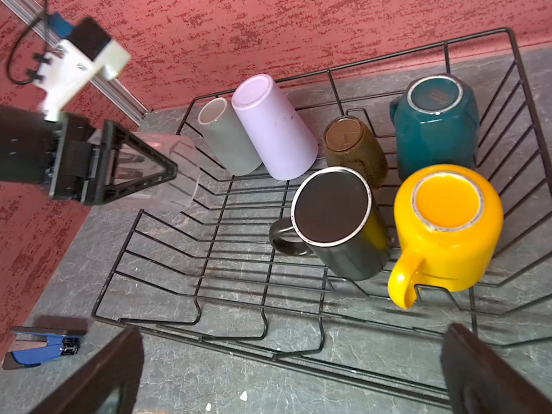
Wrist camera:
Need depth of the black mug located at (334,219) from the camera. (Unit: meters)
0.281 meters from the camera.
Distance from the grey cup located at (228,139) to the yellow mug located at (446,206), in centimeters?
That's roughly 31.0 centimeters.
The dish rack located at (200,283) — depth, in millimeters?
Looks like 459 millimeters.
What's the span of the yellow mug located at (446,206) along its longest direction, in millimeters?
About 100 millimeters.
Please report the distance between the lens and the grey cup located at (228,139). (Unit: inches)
It's 18.0 inches away.
